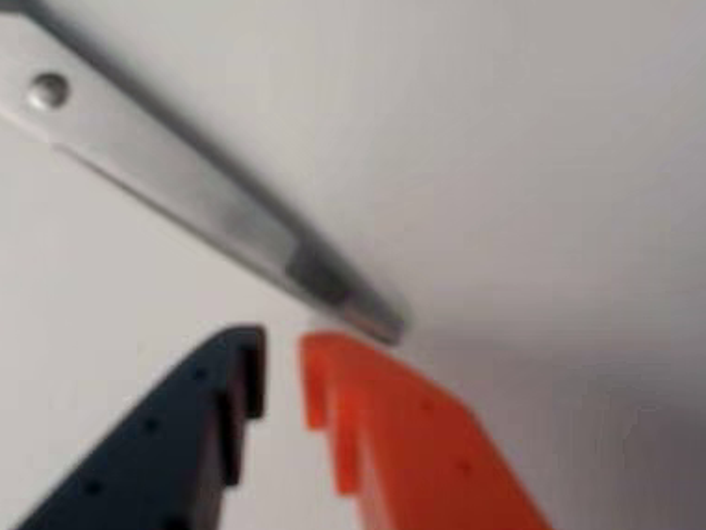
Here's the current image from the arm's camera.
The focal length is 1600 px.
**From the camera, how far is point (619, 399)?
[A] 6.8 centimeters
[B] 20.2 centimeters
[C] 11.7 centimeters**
[B]

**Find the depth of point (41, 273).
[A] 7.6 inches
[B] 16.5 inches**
[A]

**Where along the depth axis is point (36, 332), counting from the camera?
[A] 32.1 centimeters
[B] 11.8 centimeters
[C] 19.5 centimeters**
[C]

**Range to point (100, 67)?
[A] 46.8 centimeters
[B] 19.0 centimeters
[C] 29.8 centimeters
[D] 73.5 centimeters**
[B]

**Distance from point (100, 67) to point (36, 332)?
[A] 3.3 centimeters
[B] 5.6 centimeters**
[A]

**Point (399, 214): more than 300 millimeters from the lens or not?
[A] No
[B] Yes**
[A]

